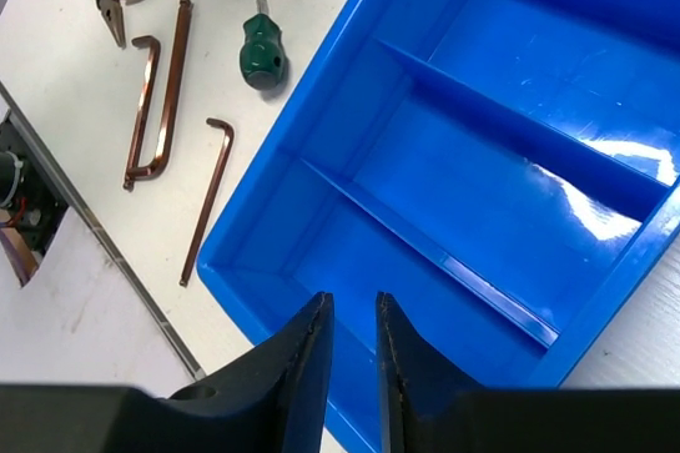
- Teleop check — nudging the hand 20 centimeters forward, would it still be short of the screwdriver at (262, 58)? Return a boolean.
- True
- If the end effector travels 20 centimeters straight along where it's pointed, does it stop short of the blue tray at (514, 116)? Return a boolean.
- False
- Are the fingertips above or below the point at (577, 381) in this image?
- Above.
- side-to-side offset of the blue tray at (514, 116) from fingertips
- Right: 7.6 centimeters.
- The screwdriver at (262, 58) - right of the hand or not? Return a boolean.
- False
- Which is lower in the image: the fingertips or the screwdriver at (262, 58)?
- The fingertips.
